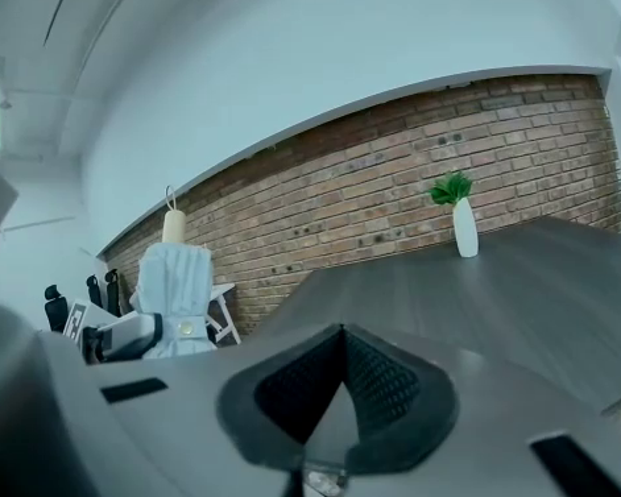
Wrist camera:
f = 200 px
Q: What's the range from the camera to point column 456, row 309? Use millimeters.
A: It's about 372 millimeters away.
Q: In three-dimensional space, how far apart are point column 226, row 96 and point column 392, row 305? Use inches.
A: Somewhere around 48.1 inches.
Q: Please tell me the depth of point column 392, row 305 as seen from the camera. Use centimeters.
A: Depth: 50.2 centimeters.
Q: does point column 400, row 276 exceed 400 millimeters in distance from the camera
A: yes
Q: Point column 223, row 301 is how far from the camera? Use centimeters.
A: 122.8 centimeters.
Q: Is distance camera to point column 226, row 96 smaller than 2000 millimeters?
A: yes
